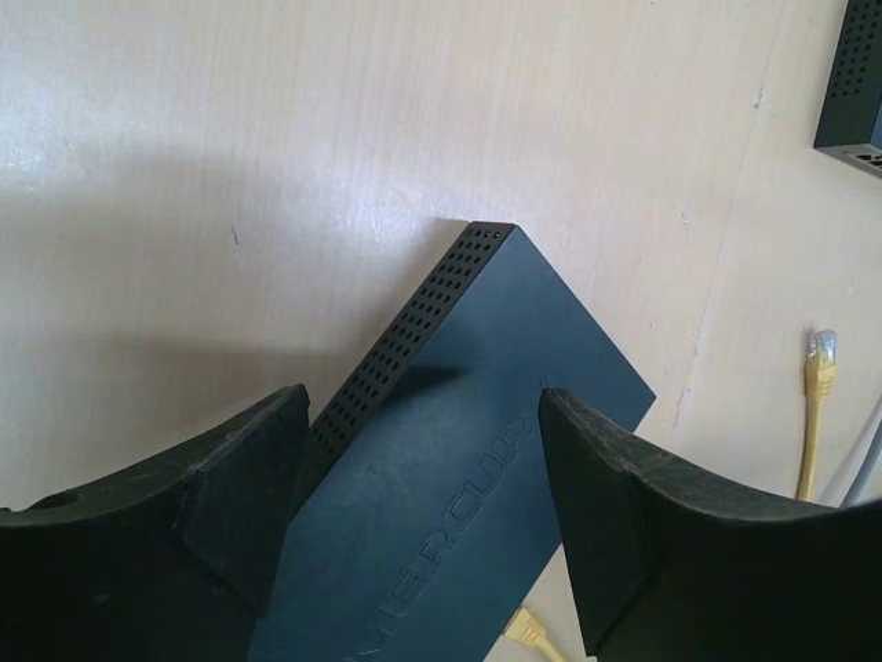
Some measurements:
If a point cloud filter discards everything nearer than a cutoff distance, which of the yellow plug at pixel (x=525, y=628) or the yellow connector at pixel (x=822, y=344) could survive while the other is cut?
The yellow connector.
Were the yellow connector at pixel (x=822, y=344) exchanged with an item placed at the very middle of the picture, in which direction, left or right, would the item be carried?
Right.
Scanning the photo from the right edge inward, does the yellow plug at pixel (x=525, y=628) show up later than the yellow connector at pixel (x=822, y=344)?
Yes.
